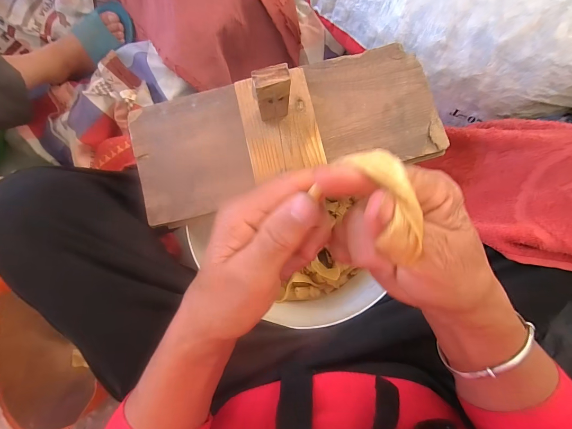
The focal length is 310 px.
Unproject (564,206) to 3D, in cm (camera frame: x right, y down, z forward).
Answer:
(28.3, -0.8, 31.2)

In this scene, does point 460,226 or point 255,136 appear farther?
point 255,136

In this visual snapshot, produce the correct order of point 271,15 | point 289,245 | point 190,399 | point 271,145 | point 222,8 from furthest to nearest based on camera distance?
1. point 271,15
2. point 222,8
3. point 271,145
4. point 190,399
5. point 289,245

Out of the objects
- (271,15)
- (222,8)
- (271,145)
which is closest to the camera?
(271,145)

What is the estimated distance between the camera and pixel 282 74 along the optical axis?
0.27 m

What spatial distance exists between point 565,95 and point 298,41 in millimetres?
511

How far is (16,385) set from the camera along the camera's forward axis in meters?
0.44

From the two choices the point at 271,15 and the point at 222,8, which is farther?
the point at 271,15

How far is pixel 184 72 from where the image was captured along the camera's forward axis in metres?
0.58

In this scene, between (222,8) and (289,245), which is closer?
(289,245)

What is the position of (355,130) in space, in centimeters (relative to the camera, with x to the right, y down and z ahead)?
(8.9, -10.8, 39.4)

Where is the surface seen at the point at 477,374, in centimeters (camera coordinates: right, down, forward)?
(13.4, 11.2, 21.5)

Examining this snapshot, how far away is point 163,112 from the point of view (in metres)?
0.40

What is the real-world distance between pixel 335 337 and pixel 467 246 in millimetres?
257

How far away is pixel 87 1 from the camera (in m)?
0.67

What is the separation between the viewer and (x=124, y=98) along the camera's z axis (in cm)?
58.3

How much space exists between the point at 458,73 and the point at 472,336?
1.535 ft

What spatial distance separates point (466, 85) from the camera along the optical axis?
51.2 centimetres

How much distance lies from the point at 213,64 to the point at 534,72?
1.772 feet

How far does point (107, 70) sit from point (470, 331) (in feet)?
2.38

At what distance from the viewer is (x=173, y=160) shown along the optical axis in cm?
39.4

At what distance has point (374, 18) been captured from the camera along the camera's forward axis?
0.55 metres

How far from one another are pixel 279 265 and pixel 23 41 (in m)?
0.88
